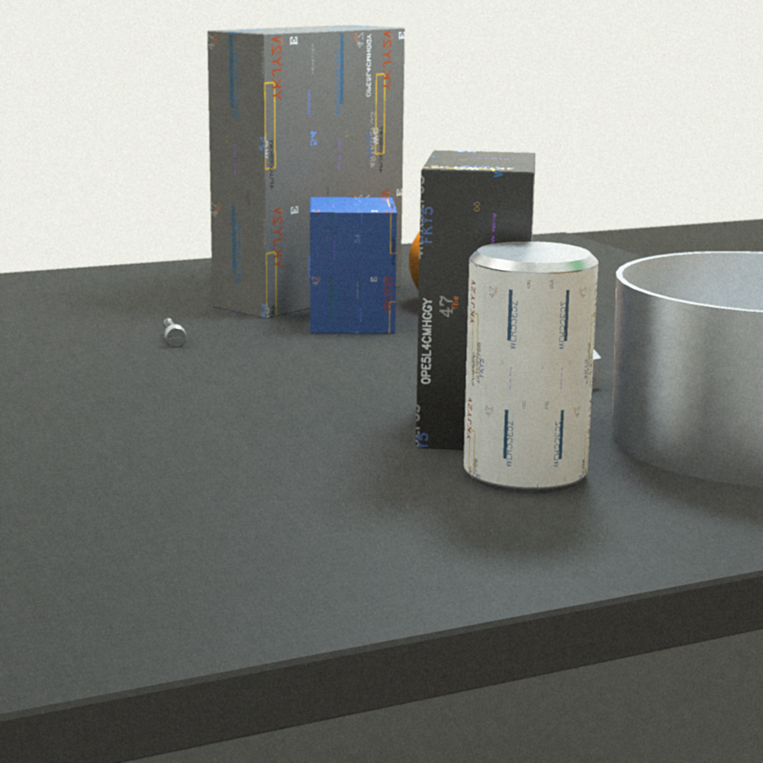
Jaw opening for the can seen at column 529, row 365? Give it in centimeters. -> 6.4
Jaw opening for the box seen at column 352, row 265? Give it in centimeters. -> 6.2
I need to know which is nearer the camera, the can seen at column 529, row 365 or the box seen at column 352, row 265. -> can
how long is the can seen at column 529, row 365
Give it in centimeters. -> 13.1
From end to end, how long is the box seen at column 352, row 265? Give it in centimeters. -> 10.3
